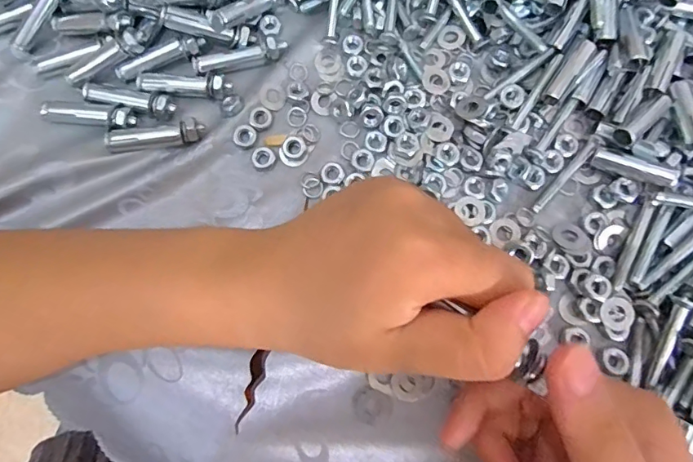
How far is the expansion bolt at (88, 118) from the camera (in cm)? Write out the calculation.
Endpoints: (40, 110), (137, 121)
Actual span ≈ 5.6 cm
Span in the image = √((137 − 40)² + (121 − 110)²) = 98 px
Focal length ≈ 480 px
Distance from the camera = focal length × actual span / span in the image = 480 × 5.6 / 98 = 27.4 cm
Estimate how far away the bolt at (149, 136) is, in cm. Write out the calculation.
Endpoints: (104, 142), (205, 131)
Actual span ≈ 5.7 cm
Span in the image = √((205 − 104)² + (142 − 131)²) = 102 px
Distance from the camera = focal length × actual span / span in the image = 480 × 5.7 / 102 = 26.8 cm
